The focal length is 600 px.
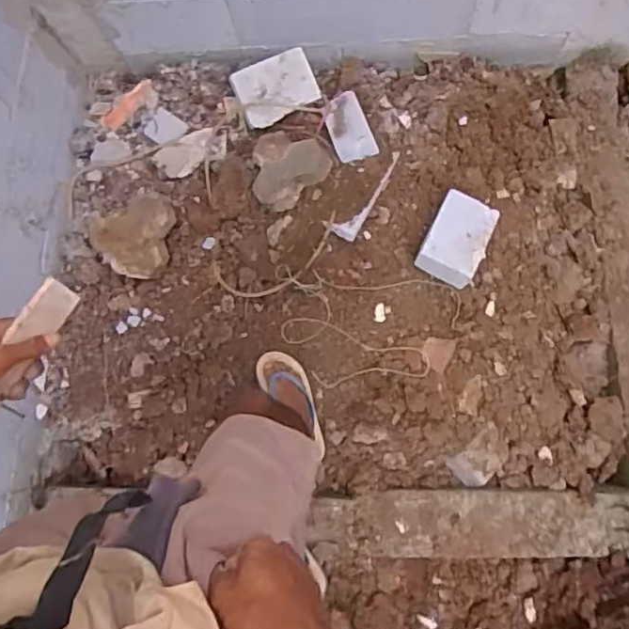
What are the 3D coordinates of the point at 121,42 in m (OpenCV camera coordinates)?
(-0.503, -0.716, 1.510)

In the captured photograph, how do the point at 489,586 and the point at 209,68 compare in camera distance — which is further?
the point at 209,68

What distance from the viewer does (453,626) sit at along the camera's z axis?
4.501 feet

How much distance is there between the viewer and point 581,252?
1.499 meters

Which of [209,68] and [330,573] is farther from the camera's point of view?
[209,68]

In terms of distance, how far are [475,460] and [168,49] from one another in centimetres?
130.3

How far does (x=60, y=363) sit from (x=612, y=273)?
4.494 ft

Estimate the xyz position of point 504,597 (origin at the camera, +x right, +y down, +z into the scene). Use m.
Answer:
(0.419, 0.605, 1.383)

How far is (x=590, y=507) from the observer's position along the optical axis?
139.3cm

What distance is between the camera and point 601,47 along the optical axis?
1484 millimetres

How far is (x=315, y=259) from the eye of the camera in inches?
57.92

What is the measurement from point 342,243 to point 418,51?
559 millimetres

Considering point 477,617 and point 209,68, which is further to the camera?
point 209,68

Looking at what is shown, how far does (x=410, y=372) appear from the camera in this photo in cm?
147.6

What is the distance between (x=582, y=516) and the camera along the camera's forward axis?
1390 mm

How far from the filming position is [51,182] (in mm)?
1506

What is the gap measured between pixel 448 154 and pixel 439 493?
84.2cm

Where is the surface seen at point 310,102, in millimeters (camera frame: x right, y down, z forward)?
(-8, -548, 1477)

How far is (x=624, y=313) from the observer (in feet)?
4.790

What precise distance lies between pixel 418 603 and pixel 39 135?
4.518ft

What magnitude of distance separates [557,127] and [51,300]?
1395 mm
